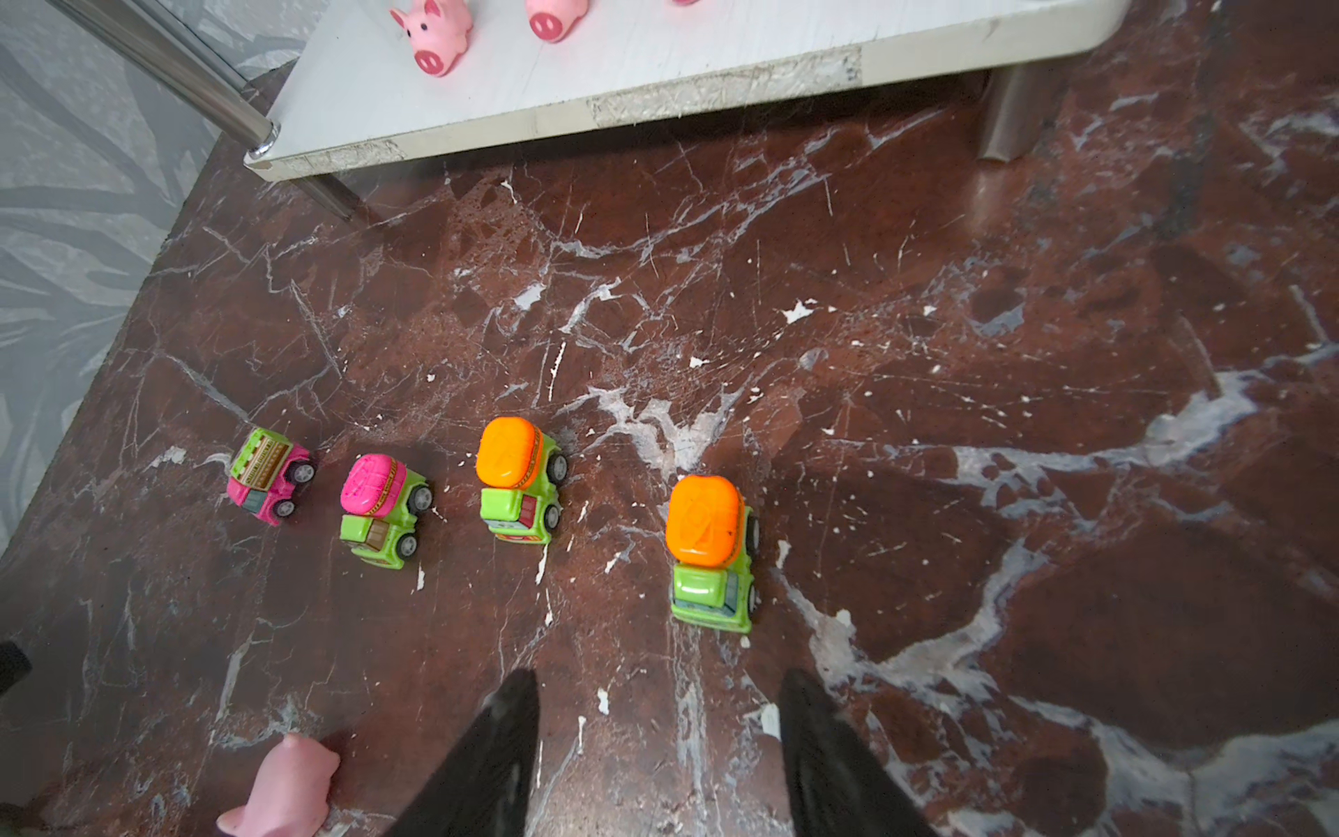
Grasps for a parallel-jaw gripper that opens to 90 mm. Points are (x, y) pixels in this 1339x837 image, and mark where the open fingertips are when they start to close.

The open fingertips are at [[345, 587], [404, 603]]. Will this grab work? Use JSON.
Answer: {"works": false, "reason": "misses"}

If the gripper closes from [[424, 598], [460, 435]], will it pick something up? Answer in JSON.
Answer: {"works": false, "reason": "misses"}

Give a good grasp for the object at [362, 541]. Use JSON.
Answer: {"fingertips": [[381, 599], [410, 442]]}

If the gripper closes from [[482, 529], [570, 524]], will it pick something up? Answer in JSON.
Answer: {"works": true}

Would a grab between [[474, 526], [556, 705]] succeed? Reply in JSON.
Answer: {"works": false, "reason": "misses"}

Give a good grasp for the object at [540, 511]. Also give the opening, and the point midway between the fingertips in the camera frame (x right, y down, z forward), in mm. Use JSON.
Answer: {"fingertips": [[517, 591], [556, 396]], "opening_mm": 88, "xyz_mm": [-54, 29, 225]}

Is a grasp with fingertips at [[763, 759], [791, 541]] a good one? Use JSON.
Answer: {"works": false, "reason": "slips"}

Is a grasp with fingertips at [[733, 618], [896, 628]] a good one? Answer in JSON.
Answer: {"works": false, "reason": "finger_hits_object"}

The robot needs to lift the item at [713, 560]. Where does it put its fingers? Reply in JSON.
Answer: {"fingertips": [[662, 550], [784, 563]]}

